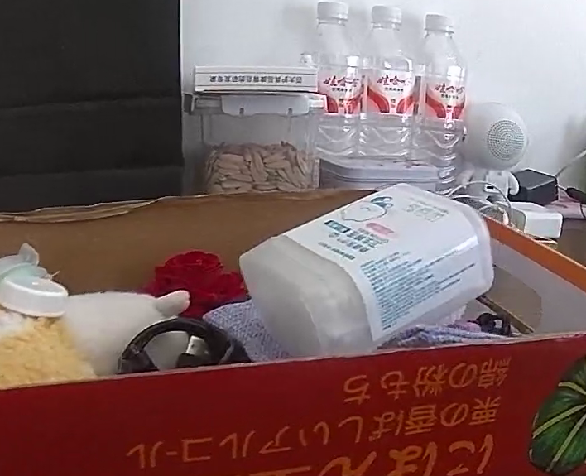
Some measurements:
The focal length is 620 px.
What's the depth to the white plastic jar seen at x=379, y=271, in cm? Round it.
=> approximately 22 cm
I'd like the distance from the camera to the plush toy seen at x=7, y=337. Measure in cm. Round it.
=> approximately 21 cm
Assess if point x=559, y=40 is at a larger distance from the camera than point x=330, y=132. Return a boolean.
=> true
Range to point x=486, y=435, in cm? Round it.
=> approximately 20 cm
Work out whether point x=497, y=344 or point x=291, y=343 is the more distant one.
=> point x=291, y=343
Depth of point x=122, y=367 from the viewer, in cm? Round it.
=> approximately 24 cm
